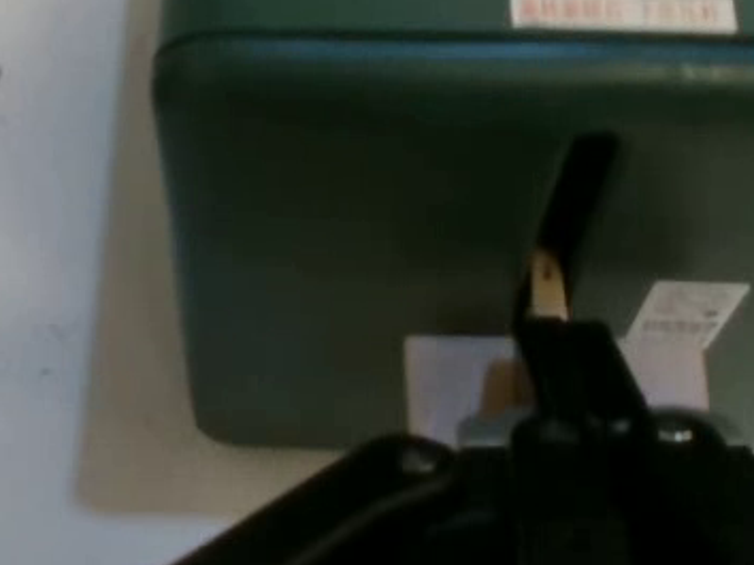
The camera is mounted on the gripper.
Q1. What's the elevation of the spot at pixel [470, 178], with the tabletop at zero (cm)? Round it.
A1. Approximately 14 cm

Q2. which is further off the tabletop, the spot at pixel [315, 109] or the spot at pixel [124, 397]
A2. The spot at pixel [315, 109]

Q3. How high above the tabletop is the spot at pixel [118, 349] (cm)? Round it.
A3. Approximately 0 cm

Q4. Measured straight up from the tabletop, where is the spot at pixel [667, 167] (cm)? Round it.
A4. Approximately 15 cm

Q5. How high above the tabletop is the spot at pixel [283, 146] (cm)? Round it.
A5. Approximately 15 cm

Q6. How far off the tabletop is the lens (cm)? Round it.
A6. Approximately 31 cm

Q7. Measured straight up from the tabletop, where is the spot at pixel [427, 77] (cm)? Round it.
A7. Approximately 16 cm

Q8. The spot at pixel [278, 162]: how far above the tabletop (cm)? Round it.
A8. Approximately 15 cm

